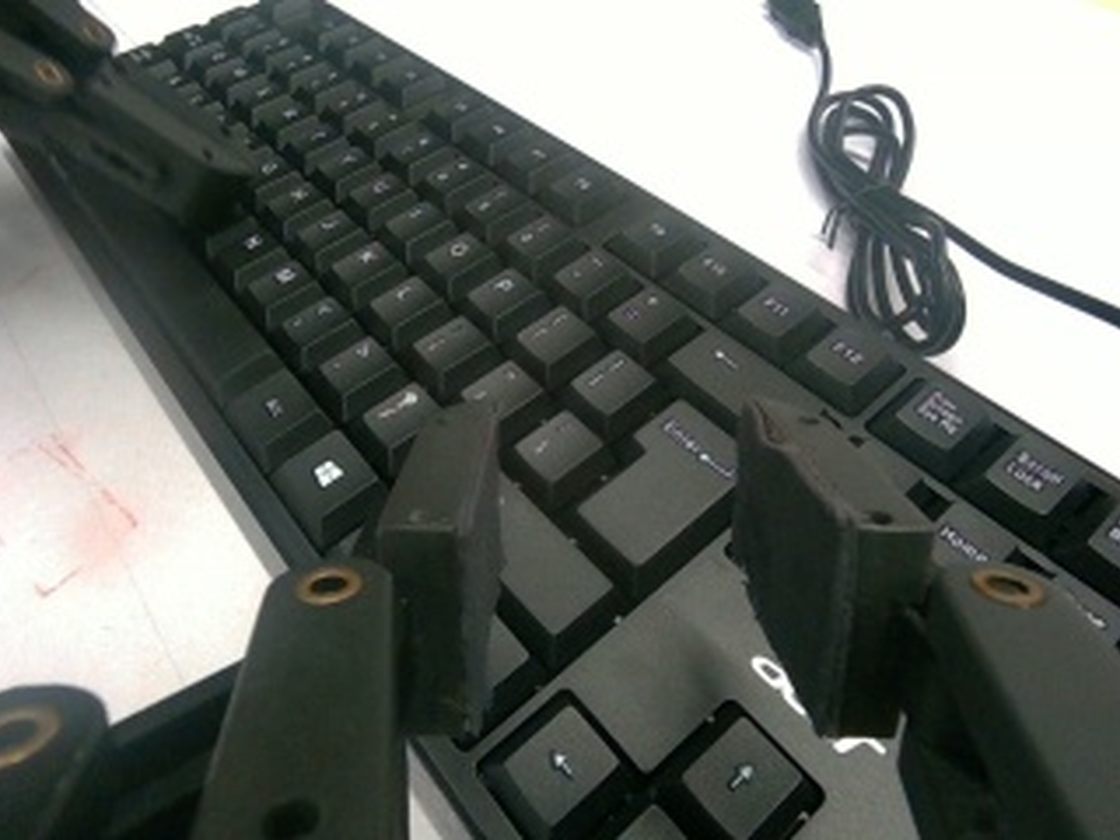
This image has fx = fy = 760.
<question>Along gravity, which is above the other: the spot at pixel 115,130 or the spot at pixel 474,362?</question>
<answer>Of the spot at pixel 115,130 and the spot at pixel 474,362, the spot at pixel 115,130 is higher.</answer>
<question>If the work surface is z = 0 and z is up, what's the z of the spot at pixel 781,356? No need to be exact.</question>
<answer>Relative to the work surface, the height of the spot at pixel 781,356 is 2 centimetres.</answer>
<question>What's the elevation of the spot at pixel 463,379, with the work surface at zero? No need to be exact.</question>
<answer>The spot at pixel 463,379 is 2 centimetres above the work surface.</answer>
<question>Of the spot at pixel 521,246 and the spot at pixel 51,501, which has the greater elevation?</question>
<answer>The one that's higher is the spot at pixel 521,246.</answer>
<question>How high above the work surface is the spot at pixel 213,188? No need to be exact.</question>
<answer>The spot at pixel 213,188 is 3 centimetres above the work surface.</answer>
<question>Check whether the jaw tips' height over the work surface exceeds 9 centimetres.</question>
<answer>no</answer>
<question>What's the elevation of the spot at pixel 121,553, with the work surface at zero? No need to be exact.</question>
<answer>Relative to the work surface, the height of the spot at pixel 121,553 is 0 centimetres.</answer>
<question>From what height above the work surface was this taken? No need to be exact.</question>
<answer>The lens's height over the work surface is 14 centimetres.</answer>
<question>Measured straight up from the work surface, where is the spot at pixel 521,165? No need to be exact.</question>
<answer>Relative to the work surface, the height of the spot at pixel 521,165 is 2 centimetres.</answer>
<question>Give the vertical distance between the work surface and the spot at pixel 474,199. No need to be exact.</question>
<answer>Measured up from the work surface, the spot at pixel 474,199 is at 2 centimetres.</answer>
